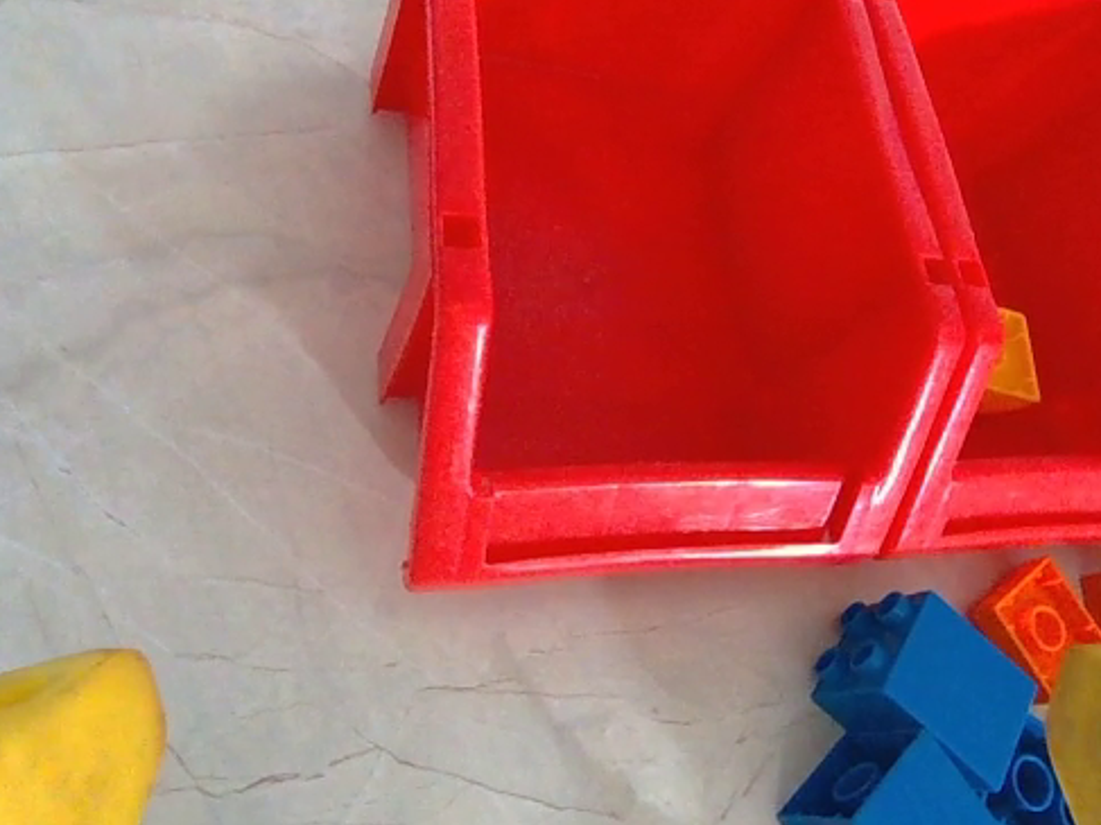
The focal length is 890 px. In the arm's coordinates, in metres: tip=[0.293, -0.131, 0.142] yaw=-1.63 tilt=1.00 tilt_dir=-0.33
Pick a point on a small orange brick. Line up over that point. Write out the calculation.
Small orange brick: pixel (1032, 613)
Where the gripper would land: (380, 767)
Error right in the picture ≈ 0.183 m
Error up in the picture ≈ 0.044 m
Picture right, in the arm's axes = (cos(yaw), sin(yaw)) = (cos(-1.63), sin(-1.63)) = (-0.059, -0.998)
Picture up, in the arm's axes = (-sin(yaw), cos(yaw)) = (0.998, -0.059)
Move = error right · picture right + error up · picture up = 0.183 · (-0.059, -0.998) + 0.044 · (0.998, -0.059) = (0.033, -0.185) m
Goal = tip + move = (0.293, -0.131) + (0.033, -0.185) = (0.326, -0.316) m
Length of the move = √(0.033² + (-0.185)²) = 0.188 m
Lined up before moving (within 0.02 m)? 0.188 ≥ 0.02, so no
